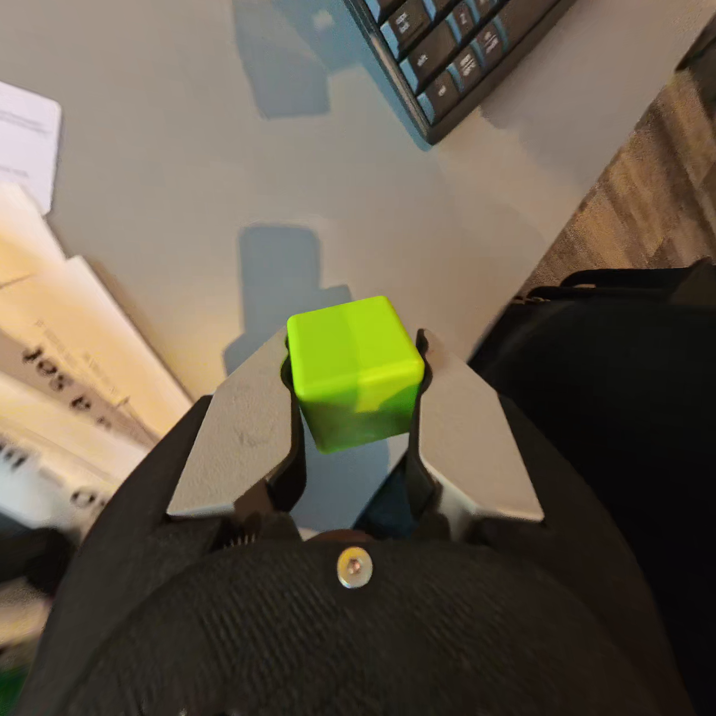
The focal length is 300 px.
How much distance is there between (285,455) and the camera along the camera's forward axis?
0.239ft

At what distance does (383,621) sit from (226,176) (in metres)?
0.209

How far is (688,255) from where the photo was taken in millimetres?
1580

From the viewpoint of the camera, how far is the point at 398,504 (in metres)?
0.244

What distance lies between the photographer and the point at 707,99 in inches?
57.20

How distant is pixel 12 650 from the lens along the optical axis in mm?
168

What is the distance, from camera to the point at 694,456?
16.4cm

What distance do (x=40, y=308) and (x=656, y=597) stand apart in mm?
347

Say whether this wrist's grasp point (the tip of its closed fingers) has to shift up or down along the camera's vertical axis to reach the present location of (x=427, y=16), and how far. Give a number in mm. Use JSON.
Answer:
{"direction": "up", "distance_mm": 182}

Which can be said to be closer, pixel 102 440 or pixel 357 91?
pixel 102 440

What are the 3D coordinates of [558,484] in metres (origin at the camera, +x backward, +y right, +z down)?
(-0.067, 0.045, 0.028)

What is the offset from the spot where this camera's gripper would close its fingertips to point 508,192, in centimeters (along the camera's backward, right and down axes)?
(-8.7, 12.0, -11.6)

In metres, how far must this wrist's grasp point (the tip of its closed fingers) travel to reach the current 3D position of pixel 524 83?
0.246

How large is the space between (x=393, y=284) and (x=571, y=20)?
0.256 m

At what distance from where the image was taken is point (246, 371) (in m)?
0.102

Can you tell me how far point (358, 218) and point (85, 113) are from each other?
14.8 centimetres

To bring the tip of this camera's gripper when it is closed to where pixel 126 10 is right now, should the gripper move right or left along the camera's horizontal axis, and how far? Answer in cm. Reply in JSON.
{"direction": "left", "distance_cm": 11.5}

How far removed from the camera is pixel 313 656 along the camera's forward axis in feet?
0.134

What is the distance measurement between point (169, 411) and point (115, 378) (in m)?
0.033

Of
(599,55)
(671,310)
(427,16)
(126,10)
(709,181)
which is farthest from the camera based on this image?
(709,181)

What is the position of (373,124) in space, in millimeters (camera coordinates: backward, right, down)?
(-197, 10, -153)

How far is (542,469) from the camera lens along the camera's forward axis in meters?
0.070

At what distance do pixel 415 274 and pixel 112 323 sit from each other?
0.624ft

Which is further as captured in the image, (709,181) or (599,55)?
(709,181)

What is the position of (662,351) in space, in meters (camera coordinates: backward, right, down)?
(-0.187, 0.190, -0.004)

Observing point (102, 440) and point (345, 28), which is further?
point (345, 28)

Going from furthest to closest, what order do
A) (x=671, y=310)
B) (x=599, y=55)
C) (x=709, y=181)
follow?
1. (x=709, y=181)
2. (x=599, y=55)
3. (x=671, y=310)
